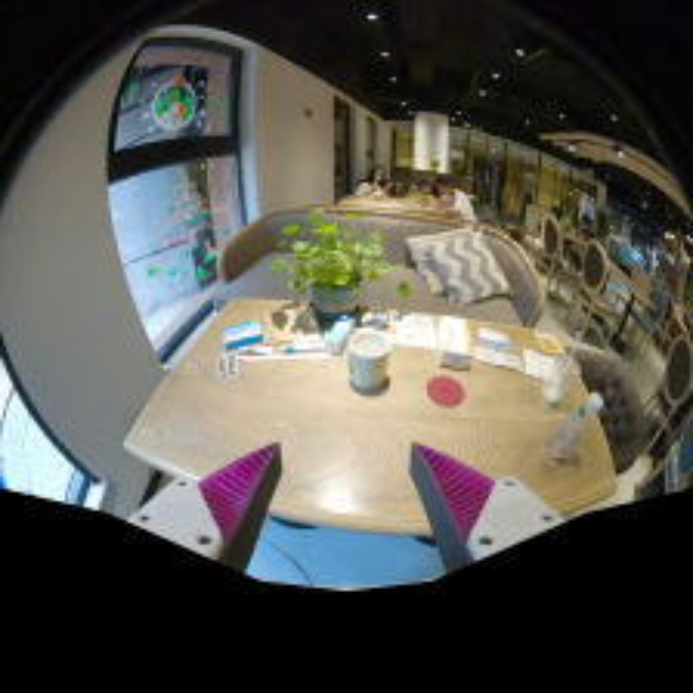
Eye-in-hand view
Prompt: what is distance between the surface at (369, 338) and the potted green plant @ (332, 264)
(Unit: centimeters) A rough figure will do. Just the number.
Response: 22

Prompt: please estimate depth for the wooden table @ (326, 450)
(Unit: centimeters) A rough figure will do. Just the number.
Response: 46

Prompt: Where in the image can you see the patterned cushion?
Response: (459, 267)

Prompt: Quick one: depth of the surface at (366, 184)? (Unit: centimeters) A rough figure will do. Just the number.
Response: 335

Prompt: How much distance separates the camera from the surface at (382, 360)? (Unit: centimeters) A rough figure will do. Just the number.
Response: 53

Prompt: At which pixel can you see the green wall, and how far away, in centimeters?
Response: Not found.

